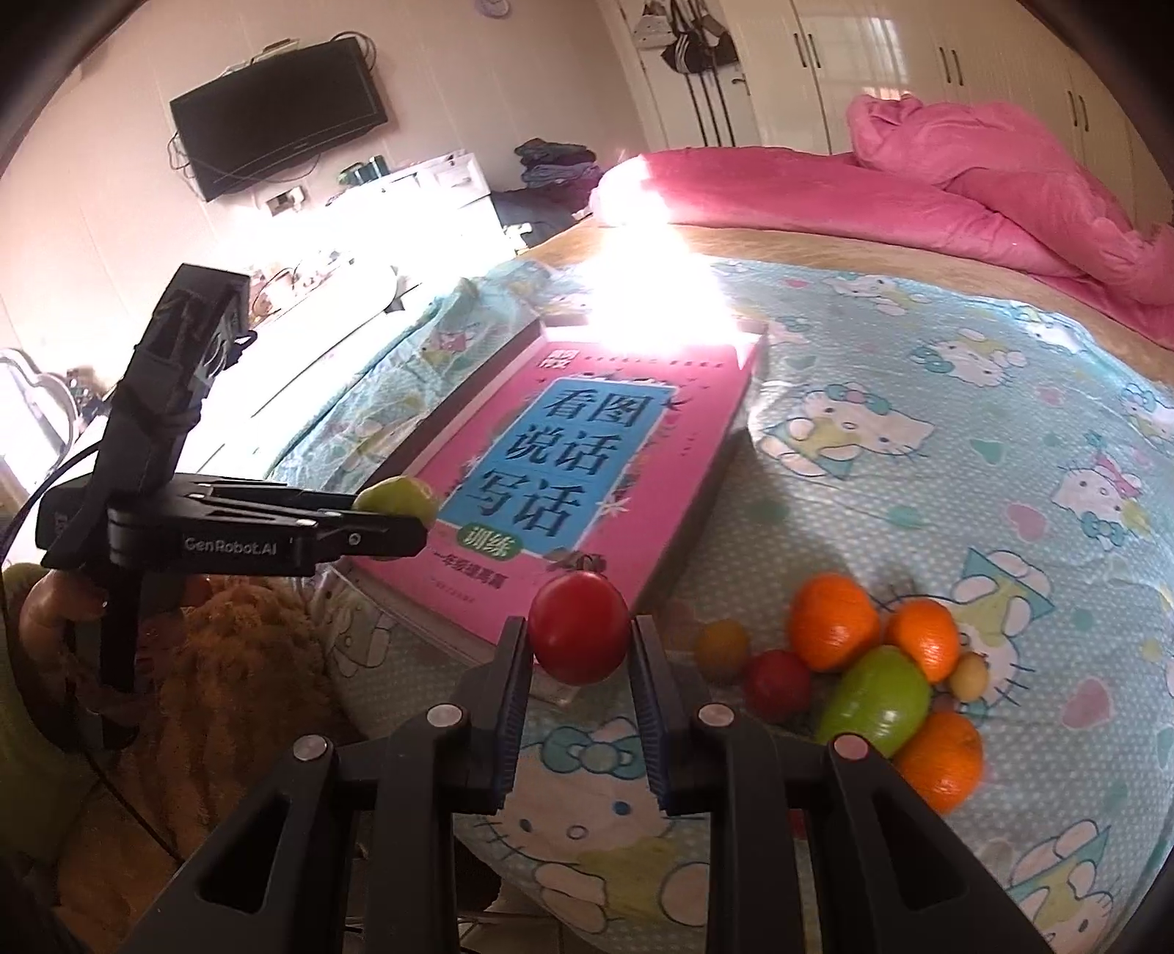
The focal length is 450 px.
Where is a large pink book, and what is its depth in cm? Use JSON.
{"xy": [588, 445], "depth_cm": 29.9}
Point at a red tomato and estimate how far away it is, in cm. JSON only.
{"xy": [577, 624], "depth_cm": 10.7}
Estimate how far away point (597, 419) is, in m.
0.317
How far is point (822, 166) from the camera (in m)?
0.547
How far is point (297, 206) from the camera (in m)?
1.049
